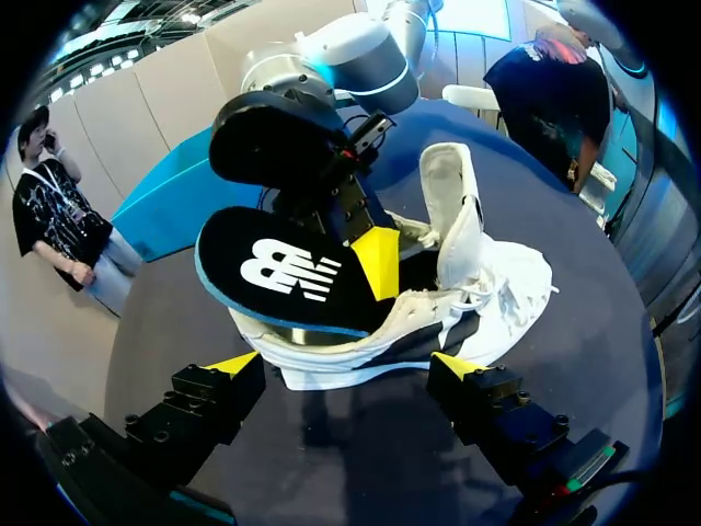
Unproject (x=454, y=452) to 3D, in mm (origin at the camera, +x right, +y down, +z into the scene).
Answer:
(90, 157, 135)

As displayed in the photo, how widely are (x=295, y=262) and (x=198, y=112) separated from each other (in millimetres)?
2715

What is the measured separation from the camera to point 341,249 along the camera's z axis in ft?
0.45

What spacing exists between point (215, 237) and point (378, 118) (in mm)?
116

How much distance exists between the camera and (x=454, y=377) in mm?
80

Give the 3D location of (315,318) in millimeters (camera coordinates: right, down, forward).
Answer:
(-14, 22, 101)

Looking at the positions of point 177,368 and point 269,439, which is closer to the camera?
point 269,439

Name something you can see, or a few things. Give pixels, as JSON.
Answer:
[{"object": "tongue", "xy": [449, 186]}]

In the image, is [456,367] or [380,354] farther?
[380,354]

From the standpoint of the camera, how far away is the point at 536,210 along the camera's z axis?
0.28 m

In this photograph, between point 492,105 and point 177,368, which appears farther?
point 492,105

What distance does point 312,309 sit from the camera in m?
0.10

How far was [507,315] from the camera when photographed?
14.8 cm

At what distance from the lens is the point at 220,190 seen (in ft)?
0.96

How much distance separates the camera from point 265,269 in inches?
3.76

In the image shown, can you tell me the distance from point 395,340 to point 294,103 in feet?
0.54

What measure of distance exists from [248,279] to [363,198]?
0.08m

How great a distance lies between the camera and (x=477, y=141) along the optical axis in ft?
1.44
